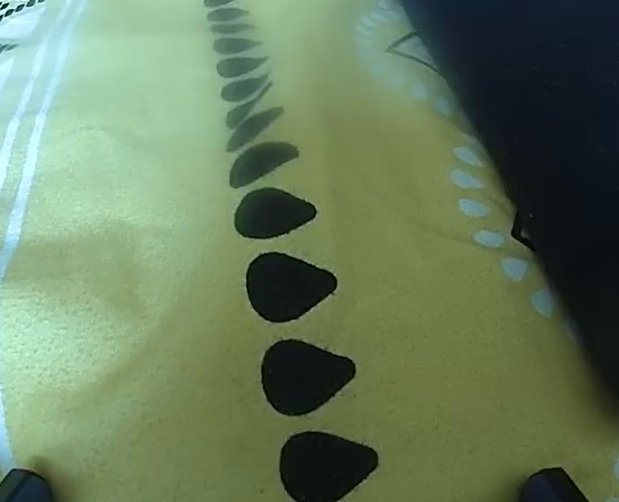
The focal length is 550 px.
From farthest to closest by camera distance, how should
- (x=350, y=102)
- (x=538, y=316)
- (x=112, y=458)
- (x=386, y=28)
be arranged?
(x=386, y=28), (x=350, y=102), (x=538, y=316), (x=112, y=458)

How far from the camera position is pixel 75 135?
0.532 feet

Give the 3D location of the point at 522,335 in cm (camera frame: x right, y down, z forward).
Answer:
(4.8, 1.8, 11.7)

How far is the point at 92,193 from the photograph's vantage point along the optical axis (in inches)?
5.59

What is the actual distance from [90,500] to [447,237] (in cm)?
10.4

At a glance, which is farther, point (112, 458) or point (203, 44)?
point (203, 44)

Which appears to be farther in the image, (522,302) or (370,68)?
(370,68)

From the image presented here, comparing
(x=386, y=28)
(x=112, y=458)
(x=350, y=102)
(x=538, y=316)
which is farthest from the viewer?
(x=386, y=28)

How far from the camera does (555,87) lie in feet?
0.500

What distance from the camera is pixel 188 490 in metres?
0.092

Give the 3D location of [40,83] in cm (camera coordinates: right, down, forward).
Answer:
(-10.1, -6.8, 18.8)

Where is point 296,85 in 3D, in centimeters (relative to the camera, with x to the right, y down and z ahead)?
(-0.4, -5.2, 16.7)

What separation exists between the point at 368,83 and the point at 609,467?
0.484 ft

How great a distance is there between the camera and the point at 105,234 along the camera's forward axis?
0.431 ft

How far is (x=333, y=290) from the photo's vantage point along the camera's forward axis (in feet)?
0.399

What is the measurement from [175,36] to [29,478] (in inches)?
7.19

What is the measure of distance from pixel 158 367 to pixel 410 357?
52 mm

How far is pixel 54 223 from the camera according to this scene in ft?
0.440

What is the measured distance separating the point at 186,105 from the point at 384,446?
126 mm

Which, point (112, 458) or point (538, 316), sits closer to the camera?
point (112, 458)

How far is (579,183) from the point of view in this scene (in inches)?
5.10

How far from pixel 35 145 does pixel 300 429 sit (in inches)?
4.88

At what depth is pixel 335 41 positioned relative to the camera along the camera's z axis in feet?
0.688
